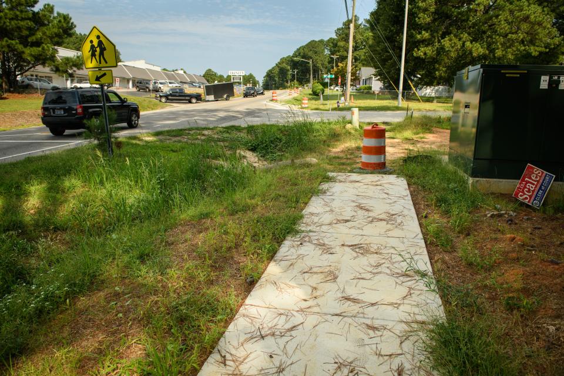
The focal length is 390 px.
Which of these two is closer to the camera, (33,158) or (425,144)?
(33,158)

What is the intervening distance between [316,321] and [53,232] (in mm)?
4239

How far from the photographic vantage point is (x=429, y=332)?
2.86m

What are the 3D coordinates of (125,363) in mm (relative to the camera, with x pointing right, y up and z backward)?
(-1076, -1210, -2650)

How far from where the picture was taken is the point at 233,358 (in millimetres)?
2688

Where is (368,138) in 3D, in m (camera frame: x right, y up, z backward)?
(1.87, 1.06, -8.30)

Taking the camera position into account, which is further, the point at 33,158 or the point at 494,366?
the point at 33,158

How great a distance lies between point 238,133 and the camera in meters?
13.8

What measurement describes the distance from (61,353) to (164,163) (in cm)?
540

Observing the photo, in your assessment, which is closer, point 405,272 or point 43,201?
point 405,272

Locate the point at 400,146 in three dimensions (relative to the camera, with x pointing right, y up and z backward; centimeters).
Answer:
(376, 132, -1225)

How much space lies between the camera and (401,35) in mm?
41594

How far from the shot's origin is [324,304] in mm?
3326

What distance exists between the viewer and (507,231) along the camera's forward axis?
4.81 meters

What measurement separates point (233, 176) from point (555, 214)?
5.11m

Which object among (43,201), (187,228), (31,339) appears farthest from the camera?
(43,201)

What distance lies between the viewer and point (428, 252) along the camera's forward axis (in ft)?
14.2

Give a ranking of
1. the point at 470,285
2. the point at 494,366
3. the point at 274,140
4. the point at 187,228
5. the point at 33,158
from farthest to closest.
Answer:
the point at 274,140 > the point at 33,158 > the point at 187,228 > the point at 470,285 > the point at 494,366

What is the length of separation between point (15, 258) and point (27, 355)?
2.06 metres

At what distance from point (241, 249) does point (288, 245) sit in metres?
0.56

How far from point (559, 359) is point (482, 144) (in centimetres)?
421

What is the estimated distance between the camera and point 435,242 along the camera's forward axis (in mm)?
4578

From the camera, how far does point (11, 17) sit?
3102 centimetres
